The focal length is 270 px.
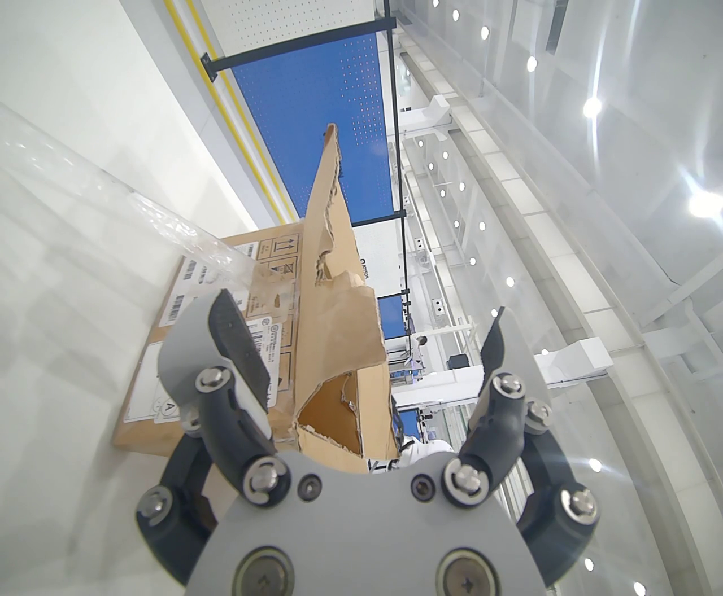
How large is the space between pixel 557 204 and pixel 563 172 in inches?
24.07

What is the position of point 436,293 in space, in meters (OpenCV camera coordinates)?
(1.845, -0.140, 7.236)

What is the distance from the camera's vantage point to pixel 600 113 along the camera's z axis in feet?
14.020

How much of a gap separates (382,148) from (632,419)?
5.418m

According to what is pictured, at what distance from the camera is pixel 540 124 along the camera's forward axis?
18.257ft

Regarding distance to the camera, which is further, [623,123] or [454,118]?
[454,118]

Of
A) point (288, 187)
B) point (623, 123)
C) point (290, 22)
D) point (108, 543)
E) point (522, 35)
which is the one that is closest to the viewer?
point (108, 543)

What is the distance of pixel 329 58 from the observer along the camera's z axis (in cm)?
164.4

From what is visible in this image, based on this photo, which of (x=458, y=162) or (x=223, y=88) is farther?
(x=458, y=162)

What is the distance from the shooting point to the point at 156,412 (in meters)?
0.215

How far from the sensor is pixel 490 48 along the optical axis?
6448 mm

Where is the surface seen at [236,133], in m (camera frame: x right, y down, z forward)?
(-0.912, -1.147, 1.820)

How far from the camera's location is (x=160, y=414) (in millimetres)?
213

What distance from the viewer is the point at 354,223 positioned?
2.785 metres

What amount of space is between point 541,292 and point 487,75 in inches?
231.32

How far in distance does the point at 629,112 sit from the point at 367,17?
4.852 m

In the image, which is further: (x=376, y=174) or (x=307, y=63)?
(x=376, y=174)

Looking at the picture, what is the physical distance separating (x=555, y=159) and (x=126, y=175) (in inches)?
276.44

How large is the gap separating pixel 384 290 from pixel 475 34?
26.411 feet

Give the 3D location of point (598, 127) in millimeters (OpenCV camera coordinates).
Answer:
(4008, -2991, 4367)

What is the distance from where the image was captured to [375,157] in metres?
2.248

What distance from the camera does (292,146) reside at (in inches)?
81.25

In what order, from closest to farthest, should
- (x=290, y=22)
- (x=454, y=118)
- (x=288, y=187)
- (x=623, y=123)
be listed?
(x=290, y=22) → (x=288, y=187) → (x=623, y=123) → (x=454, y=118)
